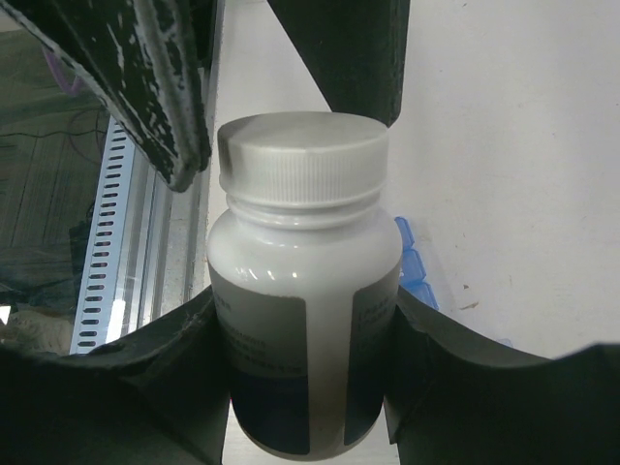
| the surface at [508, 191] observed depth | 333 millimetres |
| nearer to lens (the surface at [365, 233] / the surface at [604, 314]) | the surface at [365, 233] |
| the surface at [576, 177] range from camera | 328 millimetres |
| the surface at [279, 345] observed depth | 88 millimetres |
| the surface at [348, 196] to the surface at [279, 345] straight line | 38 millimetres |
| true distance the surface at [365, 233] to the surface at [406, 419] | 51 millimetres |
